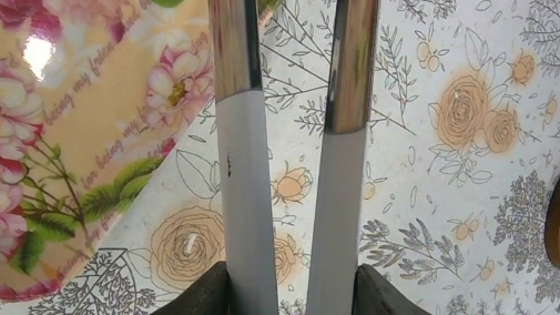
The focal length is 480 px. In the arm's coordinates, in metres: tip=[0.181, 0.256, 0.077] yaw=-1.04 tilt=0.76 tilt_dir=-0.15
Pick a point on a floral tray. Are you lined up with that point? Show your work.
Floral tray: pixel (19, 59)
Where the gripper would land if lowered vertically: (293, 276)
Offset right in the picture ≈ -0.063 m
Offset up in the picture ≈ 0.066 m
Picture right, in the arm's axes = (cos(yaw), sin(yaw)) = (cos(-1.04), sin(-1.04)) = (0.506, -0.862)
Picture up, in the arm's axes = (-sin(yaw), cos(yaw)) = (0.862, 0.506)
Move = offset right × picture right + offset up × picture up = -0.063 × (0.506, -0.862) + 0.066 × (0.862, 0.506) = (0.025, 0.088) m
New position = tip + move = (0.181, 0.256) + (0.025, 0.088) = (0.206, 0.344) m
Length of the move = √(0.025² + 0.088²) = 0.091 m
Lined up (within 0.02 m)? 0.091 ≥ 0.02, so no
